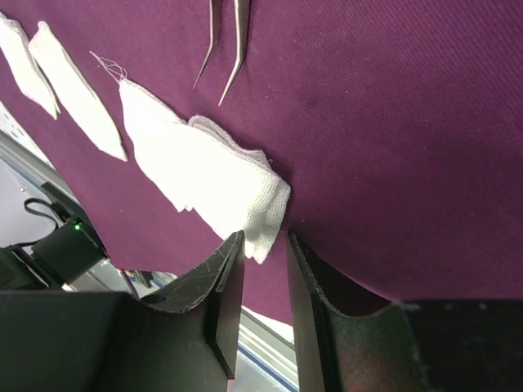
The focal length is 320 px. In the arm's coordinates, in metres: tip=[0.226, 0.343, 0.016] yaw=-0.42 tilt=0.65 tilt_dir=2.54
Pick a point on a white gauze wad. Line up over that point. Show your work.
White gauze wad: pixel (78, 98)
Spot straight below the gripper: (265, 239)
Error right in the image ≈ -0.140 m
Error up in the image ≈ 0.029 m
Image right, in the arm's axes = (cos(yaw), sin(yaw)) = (cos(-0.42), sin(-0.42)) = (0.913, -0.408)
Image up, in the arm's axes = (-sin(yaw), cos(yaw)) = (0.408, 0.913)
Move = error right × image right + error up × image up = -0.140 × (0.913, -0.408) + 0.029 × (0.408, 0.913) = (-0.116, 0.084) m
Target = tip + move = (0.226, 0.343) + (-0.116, 0.084) = (0.110, 0.427) m
Length of the move = √((-0.116)² + 0.084²) = 0.143 m
Lined up before the move (within 0.02 m)? 0.143 ≥ 0.02, so no
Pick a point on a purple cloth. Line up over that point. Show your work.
Purple cloth: pixel (382, 105)
Spot straight below the gripper: (265, 239)
Error right in the image ≈ 0.036 m
Error up in the image ≈ 0.077 m
Image right, in the arm's axes = (cos(yaw), sin(yaw)) = (cos(-0.42), sin(-0.42)) = (0.913, -0.408)
Image up, in the arm's axes = (-sin(yaw), cos(yaw)) = (0.408, 0.913)
Move = error right × image right + error up × image up = 0.036 × (0.913, -0.408) + 0.077 × (0.408, 0.913) = (0.064, 0.056) m
Target = tip + move = (0.226, 0.343) + (0.064, 0.056) = (0.290, 0.399) m
Length of the move = √(0.064² + 0.056²) = 0.085 m
Lined up before the move (within 0.02 m)? 0.085 ≥ 0.02, so no
